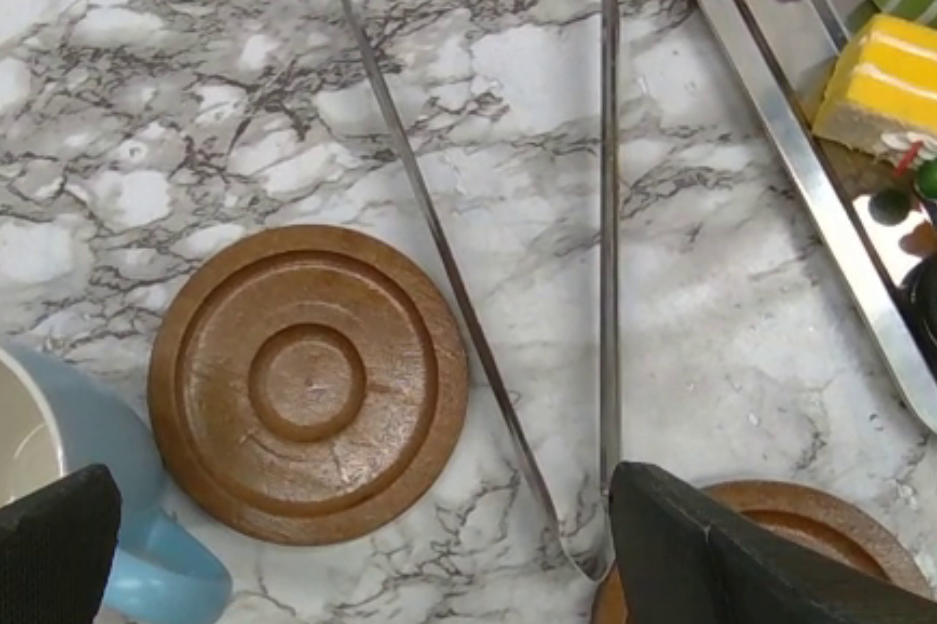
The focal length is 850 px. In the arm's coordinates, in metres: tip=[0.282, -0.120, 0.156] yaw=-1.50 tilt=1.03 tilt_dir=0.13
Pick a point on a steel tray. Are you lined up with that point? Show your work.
Steel tray: at (782, 37)
Where the gripper would land, going straight down: (414, 494)
Error right in the picture ≈ 0.131 m
Error up in the picture ≈ 0.160 m
Picture right, in the arm's axes = (cos(yaw), sin(yaw)) = (cos(-1.50), sin(-1.50)) = (0.071, -0.997)
Picture up, in the arm's axes = (-sin(yaw), cos(yaw)) = (0.997, 0.071)
Move = error right × picture right + error up × picture up = 0.131 × (0.071, -0.997) + 0.160 × (0.997, 0.071) = (0.169, -0.119) m
Target = tip + move = (0.282, -0.120) + (0.169, -0.119) = (0.451, -0.239) m
Distance to move = √(0.169² + (-0.119)²) = 0.207 m
Lined up (within 0.02 m)? 0.207 ≥ 0.02, so no
